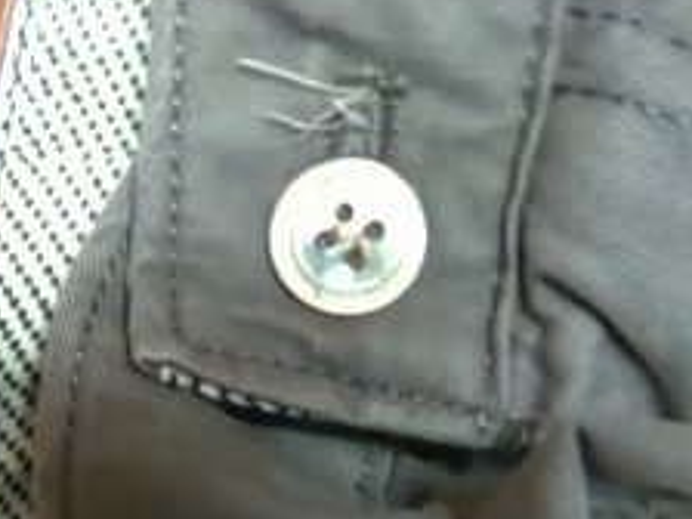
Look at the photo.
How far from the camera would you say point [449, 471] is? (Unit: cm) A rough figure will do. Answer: I'd estimate 11 centimetres.
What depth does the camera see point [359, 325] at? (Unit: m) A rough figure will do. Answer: Its depth is about 0.11 metres.
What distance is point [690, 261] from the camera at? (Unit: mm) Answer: Looks like 117 millimetres.
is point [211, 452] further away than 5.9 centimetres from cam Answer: Yep.
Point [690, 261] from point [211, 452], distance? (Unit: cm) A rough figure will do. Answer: They're about 6 centimetres apart.
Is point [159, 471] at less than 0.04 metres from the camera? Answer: Nope.
